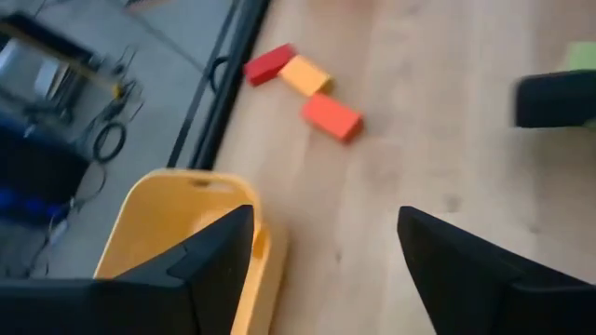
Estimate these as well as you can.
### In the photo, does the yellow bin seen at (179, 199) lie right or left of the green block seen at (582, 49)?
left

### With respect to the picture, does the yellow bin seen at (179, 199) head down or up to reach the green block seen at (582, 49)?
up

